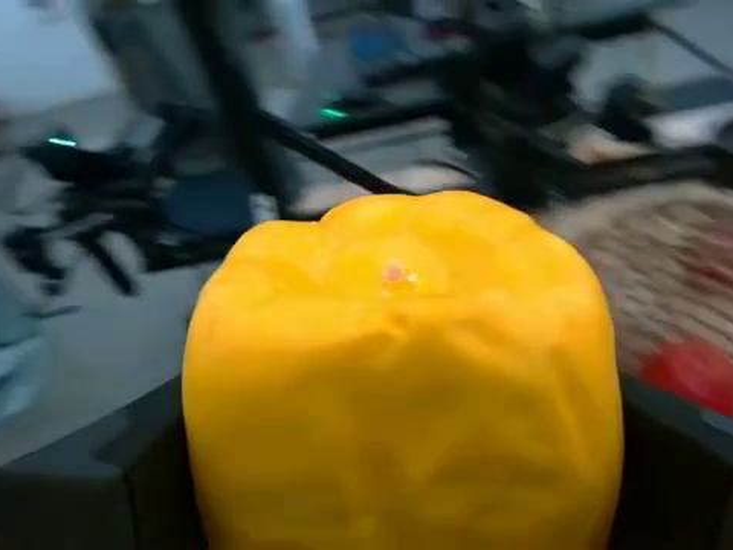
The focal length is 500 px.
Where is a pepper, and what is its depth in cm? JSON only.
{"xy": [400, 367], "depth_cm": 6.2}
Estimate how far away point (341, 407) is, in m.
0.062
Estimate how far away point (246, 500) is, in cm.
6.5
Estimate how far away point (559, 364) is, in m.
0.065
